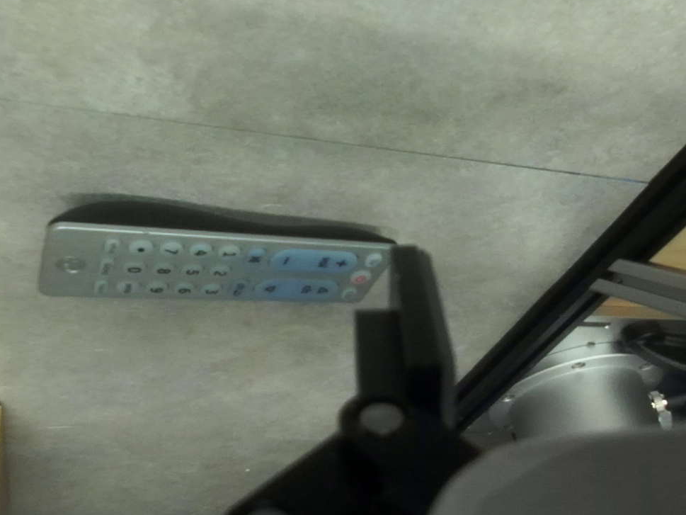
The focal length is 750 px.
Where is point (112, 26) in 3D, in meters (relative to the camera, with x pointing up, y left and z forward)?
(0.075, 0.075, 0.251)

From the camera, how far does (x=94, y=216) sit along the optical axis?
30.8 cm

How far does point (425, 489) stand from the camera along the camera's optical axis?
0.096 meters

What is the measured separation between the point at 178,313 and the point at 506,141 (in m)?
0.190

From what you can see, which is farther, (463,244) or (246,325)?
(246,325)

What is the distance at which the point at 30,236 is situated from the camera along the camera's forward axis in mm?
332

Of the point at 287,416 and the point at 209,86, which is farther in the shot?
the point at 287,416

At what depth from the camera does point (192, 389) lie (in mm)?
475

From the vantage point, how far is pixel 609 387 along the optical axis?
1.655 feet

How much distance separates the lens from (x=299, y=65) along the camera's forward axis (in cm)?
27.6

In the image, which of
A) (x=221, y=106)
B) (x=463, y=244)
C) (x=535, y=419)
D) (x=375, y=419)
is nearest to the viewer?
(x=375, y=419)

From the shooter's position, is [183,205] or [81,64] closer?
[81,64]

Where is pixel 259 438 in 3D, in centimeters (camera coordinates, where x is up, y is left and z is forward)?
(-13.1, 6.0, 55.3)

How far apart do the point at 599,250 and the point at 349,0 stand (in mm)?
212

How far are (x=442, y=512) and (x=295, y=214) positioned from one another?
0.271m

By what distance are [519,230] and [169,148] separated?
179 mm

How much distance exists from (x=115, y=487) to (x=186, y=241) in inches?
13.93

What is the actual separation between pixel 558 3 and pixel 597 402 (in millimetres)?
306

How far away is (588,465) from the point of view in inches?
3.19

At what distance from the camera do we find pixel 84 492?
23.26 inches

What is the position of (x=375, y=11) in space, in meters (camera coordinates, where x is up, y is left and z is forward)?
(0.084, -0.011, 0.261)

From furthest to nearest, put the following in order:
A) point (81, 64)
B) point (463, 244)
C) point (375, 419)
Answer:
point (463, 244) > point (81, 64) > point (375, 419)

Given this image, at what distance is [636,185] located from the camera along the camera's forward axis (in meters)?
0.366
